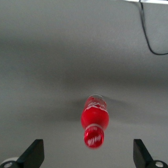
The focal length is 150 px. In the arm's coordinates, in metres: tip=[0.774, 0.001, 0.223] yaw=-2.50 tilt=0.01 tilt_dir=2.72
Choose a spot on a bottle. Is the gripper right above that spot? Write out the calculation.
Bottle: pixel (95, 121)
Spot straight below the gripper: (90, 113)
Gap right in the picture ≈ 0.007 m
Gap up in the picture ≈ -0.009 m
Picture right, in the arm's axes = (cos(yaw), sin(yaw)) = (cos(-2.50), sin(-2.50)) = (-0.801, -0.598)
Picture up, in the arm's axes = (-sin(yaw), cos(yaw)) = (0.598, -0.801)
Move = gap right × picture right + gap up × picture up = 0.007 × (-0.801, -0.598) + (-0.009) × (0.598, -0.801) = (-0.011, 0.003) m
New position = tip + move = (0.774, 0.001) + (-0.011, 0.003) = (0.763, 0.004) m
Distance to move = √((-0.011)² + 0.003²) = 0.011 m
Lined up (within 0.02 m)? 0.011 < 0.02, so yes
